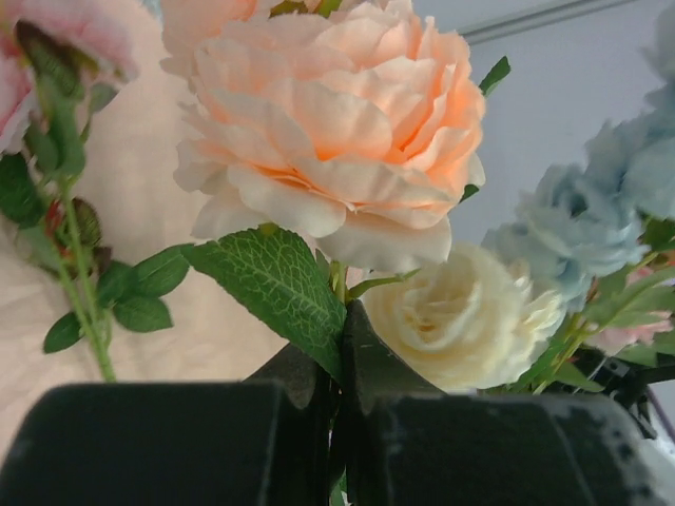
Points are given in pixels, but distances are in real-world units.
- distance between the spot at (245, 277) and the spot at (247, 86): 1.5in.
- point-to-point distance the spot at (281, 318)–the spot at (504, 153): 33.3in.
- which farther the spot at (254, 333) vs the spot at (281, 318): The spot at (254, 333).
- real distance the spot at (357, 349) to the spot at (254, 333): 13.6in.
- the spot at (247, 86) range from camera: 3.2in.
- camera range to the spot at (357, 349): 3.8in.
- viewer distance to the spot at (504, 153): 32.7in.
